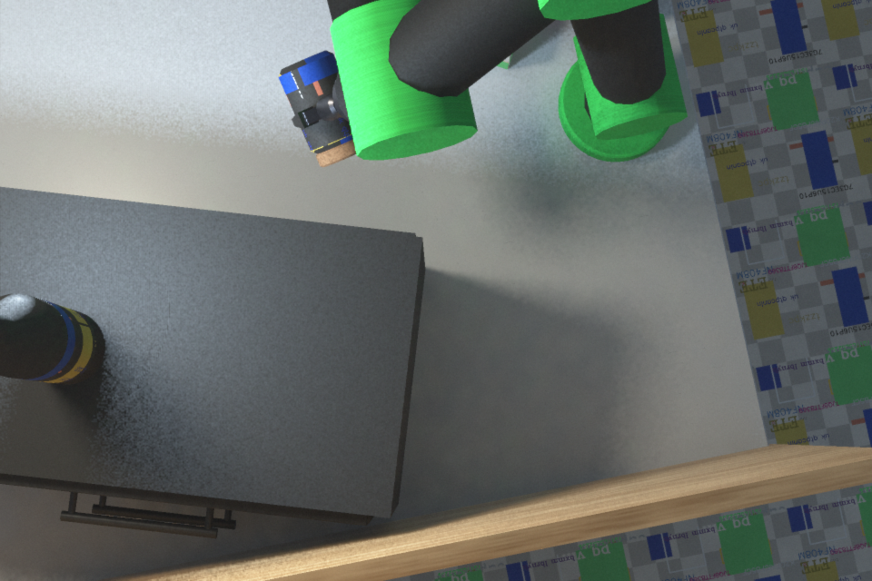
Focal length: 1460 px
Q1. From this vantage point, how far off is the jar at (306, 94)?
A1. 1.47 m.

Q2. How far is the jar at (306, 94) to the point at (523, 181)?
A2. 0.42 m.

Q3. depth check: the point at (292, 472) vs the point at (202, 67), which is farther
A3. The point at (202, 67).

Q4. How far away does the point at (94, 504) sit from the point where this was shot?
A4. 1.70 m.

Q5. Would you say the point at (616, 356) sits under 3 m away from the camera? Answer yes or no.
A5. Yes.

